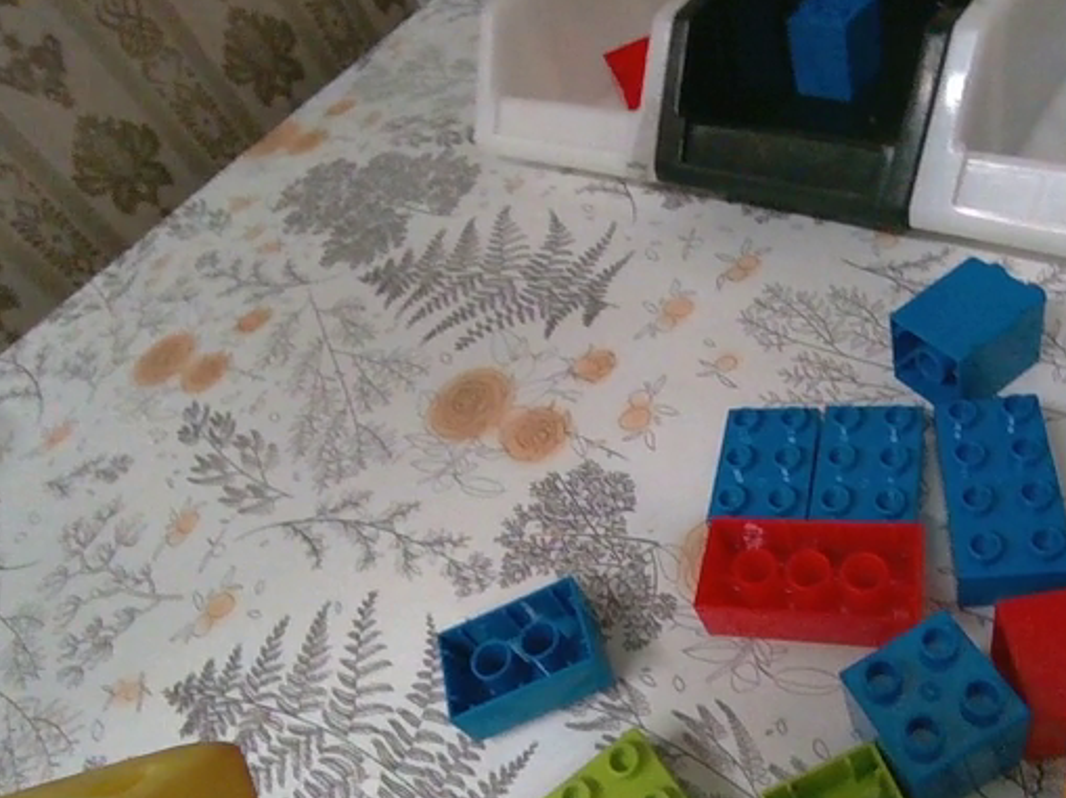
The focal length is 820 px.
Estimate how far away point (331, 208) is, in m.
0.498
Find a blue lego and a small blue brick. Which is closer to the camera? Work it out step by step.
Blue lego: pixel (949, 725), depth ≈ 18.7 cm
Small blue brick: pixel (526, 658), depth ≈ 25.1 cm
Depths: 18.7 < 25.1
Answer: blue lego
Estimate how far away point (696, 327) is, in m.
0.343
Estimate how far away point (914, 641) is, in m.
0.200
